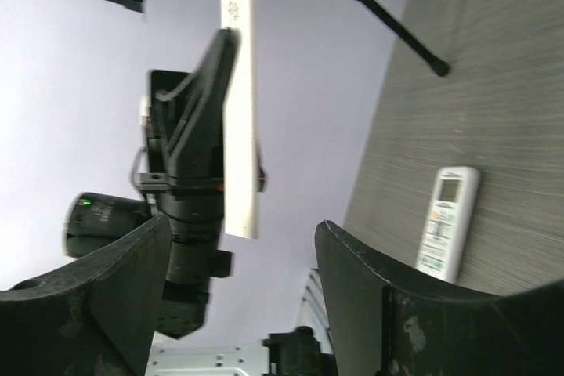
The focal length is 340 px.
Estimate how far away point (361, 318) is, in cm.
9.0
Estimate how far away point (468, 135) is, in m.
0.40
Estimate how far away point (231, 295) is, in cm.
77.0
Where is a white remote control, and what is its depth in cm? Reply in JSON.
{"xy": [456, 182], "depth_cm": 37.1}
